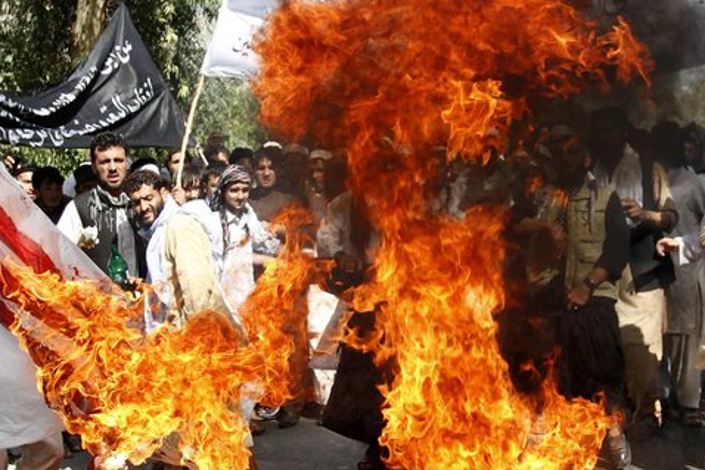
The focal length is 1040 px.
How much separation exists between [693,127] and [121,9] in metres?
6.92

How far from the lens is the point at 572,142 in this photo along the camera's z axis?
16.9 feet

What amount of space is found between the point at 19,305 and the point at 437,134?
201cm

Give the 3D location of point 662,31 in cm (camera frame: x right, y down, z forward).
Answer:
(151, -98, 511)

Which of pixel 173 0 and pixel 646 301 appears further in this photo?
pixel 173 0

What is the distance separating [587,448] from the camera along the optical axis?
447 cm

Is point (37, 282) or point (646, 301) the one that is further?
point (646, 301)

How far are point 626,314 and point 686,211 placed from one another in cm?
101

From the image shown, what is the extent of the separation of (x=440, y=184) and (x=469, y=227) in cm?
23

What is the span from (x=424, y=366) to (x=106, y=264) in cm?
457

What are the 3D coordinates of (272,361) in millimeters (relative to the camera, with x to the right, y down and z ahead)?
(-364, 580, 4726)

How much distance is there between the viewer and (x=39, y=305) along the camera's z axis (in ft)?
15.6

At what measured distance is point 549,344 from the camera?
5.16m

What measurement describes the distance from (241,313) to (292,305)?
0.27 meters

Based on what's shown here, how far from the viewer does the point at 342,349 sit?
5.68 meters

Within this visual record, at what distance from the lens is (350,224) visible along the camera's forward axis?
505cm

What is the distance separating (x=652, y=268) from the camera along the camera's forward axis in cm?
699

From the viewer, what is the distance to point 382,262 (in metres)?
4.61

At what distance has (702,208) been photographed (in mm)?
7640

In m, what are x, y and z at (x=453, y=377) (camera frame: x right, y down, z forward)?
(0.44, 0.62, 4.47)

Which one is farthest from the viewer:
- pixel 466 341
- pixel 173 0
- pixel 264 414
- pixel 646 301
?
pixel 173 0

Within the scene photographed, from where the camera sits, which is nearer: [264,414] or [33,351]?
[33,351]

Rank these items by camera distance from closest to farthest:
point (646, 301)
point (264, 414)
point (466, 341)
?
point (466, 341), point (646, 301), point (264, 414)
